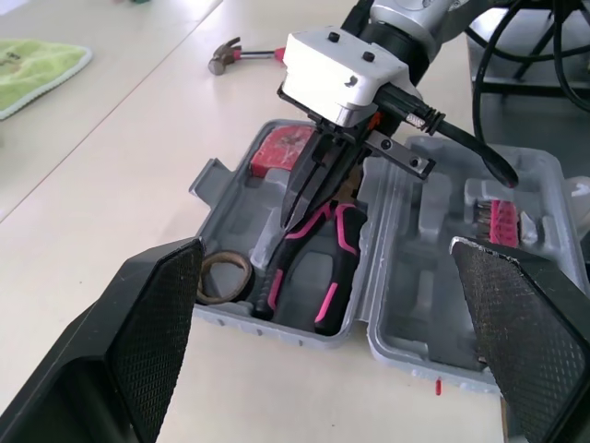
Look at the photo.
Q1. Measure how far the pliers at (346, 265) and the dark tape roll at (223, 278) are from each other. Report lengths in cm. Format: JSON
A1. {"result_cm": 8.3}

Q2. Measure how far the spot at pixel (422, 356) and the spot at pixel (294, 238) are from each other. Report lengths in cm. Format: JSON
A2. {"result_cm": 11.1}

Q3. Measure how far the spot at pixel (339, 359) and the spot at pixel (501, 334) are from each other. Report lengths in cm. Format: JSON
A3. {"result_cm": 14.8}

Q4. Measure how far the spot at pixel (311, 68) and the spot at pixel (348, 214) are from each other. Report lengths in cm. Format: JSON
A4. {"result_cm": 12.2}

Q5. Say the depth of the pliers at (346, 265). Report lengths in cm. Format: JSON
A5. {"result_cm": 23.8}

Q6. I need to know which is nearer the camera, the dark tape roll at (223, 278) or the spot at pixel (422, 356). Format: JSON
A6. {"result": "spot at pixel (422, 356)"}

